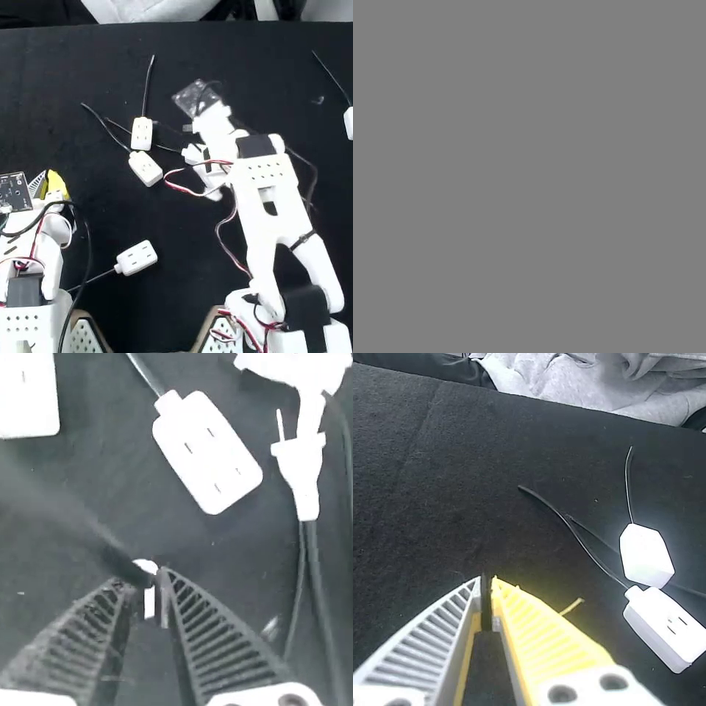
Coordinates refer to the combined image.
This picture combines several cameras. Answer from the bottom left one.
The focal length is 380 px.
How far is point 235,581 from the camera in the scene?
7.57 inches

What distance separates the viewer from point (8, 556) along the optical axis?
0.177 meters

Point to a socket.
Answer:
(207, 450)

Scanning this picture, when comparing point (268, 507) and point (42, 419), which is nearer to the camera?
point (42, 419)

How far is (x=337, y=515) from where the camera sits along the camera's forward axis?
0.634 feet

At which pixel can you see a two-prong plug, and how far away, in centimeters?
(303,473), 17.5 centimeters

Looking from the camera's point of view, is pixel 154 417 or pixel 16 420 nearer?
pixel 16 420

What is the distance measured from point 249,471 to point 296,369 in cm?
4.9

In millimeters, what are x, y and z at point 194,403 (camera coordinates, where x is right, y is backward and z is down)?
(8, -161, -53)

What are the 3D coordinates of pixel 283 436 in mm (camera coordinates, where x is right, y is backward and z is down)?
(51, -181, -44)

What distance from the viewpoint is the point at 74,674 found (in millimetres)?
87

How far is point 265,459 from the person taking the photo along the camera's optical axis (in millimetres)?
184

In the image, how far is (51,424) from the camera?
15.4 centimetres

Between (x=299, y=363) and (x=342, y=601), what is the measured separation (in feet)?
0.396

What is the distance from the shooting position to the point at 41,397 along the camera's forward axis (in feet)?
0.486

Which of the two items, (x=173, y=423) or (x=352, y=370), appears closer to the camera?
(x=173, y=423)

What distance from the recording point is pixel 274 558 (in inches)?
7.59

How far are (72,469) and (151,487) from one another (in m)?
0.037

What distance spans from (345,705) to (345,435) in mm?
147
